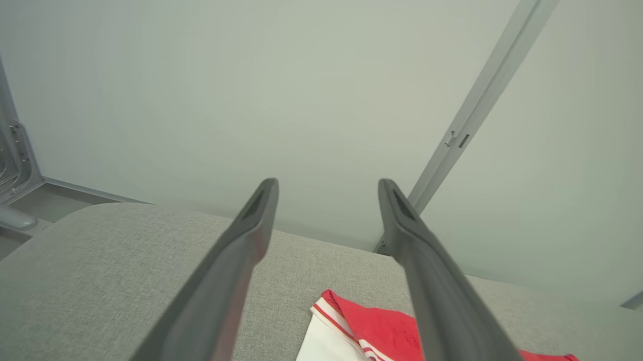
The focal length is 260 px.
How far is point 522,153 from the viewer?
55.3 cm

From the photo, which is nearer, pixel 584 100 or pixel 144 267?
pixel 144 267

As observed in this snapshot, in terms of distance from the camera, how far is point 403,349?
0.266 meters

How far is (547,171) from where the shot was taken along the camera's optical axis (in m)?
0.567

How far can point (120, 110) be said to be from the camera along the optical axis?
57.8 centimetres

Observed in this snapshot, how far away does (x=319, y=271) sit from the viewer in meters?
0.321

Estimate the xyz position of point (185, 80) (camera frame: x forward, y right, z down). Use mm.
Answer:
(527, -290, -215)

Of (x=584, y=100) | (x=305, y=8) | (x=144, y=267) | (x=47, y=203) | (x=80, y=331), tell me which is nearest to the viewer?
(x=80, y=331)

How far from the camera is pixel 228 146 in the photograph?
60.2cm

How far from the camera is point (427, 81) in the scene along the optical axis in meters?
0.486

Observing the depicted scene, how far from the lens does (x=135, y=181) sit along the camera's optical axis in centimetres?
68.8

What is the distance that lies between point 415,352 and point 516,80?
51.0 centimetres

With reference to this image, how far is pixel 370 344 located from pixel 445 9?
1.698 feet

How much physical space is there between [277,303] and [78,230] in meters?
0.253

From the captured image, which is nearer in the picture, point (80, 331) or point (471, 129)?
point (80, 331)

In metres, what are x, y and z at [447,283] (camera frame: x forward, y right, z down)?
(0.065, 0.032, 0.026)

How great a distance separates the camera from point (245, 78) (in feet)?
1.687

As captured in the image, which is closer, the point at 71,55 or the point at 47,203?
the point at 71,55

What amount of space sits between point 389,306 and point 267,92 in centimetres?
44.7

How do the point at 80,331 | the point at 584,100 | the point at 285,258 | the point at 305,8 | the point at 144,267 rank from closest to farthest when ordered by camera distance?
the point at 80,331
the point at 144,267
the point at 285,258
the point at 305,8
the point at 584,100

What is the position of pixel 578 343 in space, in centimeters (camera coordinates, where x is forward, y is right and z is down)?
(34.2, 36.3, 23.2)

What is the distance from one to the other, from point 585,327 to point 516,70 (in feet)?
1.473

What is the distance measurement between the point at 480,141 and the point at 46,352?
2.313ft
